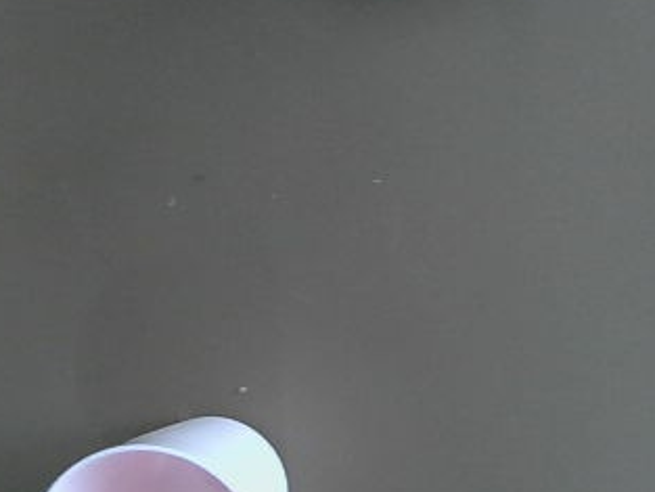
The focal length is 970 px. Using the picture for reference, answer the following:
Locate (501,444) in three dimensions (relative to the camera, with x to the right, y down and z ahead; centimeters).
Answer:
(6.6, 7.5, 36.1)

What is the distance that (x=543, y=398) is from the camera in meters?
0.358

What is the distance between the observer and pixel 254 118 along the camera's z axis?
36.5 centimetres

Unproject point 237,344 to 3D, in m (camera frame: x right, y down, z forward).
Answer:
(-0.034, 0.038, 0.373)

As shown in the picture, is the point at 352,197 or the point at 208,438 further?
the point at 352,197

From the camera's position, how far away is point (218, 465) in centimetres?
30.0

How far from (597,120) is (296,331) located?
0.137m

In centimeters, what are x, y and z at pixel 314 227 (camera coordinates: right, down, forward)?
(-0.5, -0.7, 36.5)

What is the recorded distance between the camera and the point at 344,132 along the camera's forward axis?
1.185ft

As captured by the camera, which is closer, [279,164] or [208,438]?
[208,438]

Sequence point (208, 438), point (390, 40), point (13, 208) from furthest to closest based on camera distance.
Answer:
point (13, 208) > point (390, 40) > point (208, 438)

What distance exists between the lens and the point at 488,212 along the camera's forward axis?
1.167ft

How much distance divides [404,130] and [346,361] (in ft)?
0.294

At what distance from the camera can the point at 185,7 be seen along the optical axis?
366 millimetres

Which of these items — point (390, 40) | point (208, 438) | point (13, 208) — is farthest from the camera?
point (13, 208)

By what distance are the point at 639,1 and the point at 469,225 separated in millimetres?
100

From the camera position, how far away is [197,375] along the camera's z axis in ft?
1.234

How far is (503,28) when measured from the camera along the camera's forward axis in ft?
1.149

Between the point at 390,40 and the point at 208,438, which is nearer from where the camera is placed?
the point at 208,438

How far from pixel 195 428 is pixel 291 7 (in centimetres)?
15.7

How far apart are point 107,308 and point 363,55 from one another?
0.138 meters

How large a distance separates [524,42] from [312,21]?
0.078 metres

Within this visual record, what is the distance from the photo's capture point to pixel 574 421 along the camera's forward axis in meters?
0.357
